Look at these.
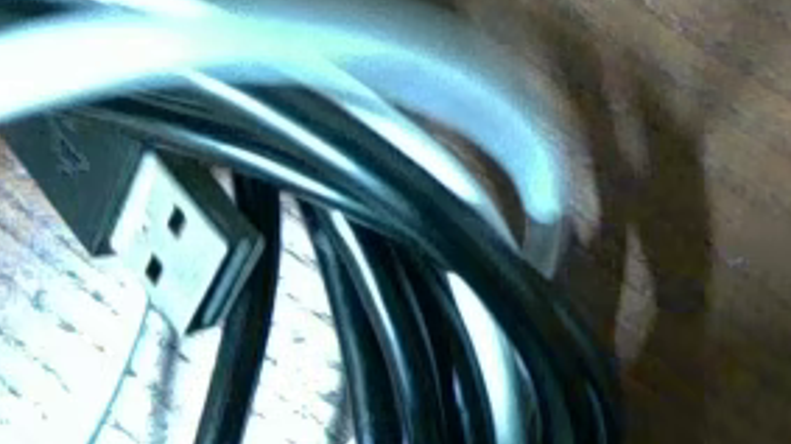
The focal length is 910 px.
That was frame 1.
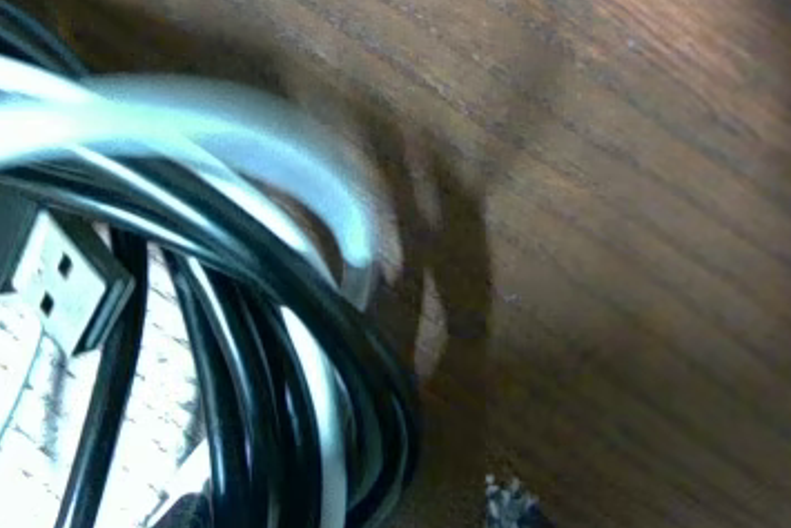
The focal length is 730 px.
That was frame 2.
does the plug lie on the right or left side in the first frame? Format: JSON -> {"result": "left"}
